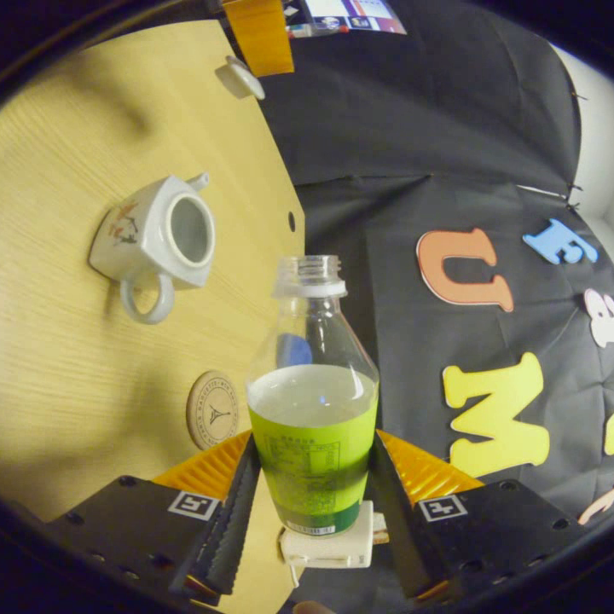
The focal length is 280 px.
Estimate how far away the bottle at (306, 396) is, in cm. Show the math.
True size ≈ 5.1 cm
Endpoints: (247, 396), (377, 396)
Size in the image = 377 - 247 = 130 px
Distance = focal length × true size / size in the image = 280 × 5.1 / 130 = 11.0 cm
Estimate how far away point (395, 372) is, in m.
0.609
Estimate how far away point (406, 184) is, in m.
0.709
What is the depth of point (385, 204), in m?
0.724
